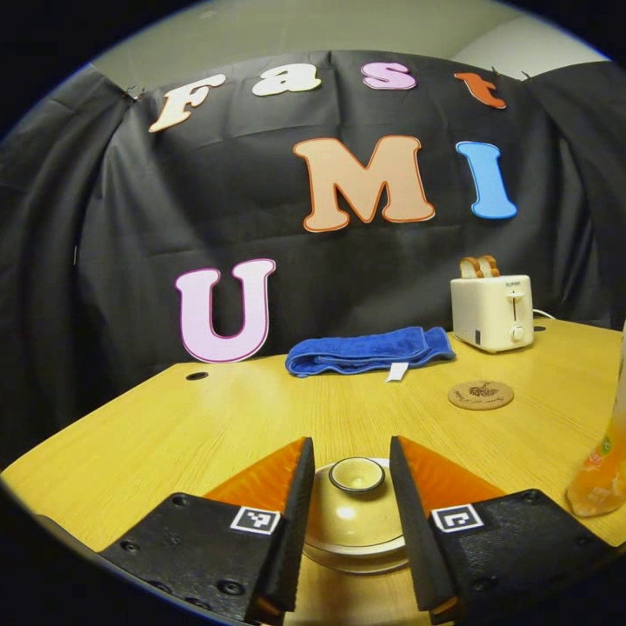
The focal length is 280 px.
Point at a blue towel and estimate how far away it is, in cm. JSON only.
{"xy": [348, 355], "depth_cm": 54.7}
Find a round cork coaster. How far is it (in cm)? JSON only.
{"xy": [479, 394], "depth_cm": 32.9}
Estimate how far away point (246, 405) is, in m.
0.39
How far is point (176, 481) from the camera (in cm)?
18.1
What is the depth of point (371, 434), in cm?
27.9
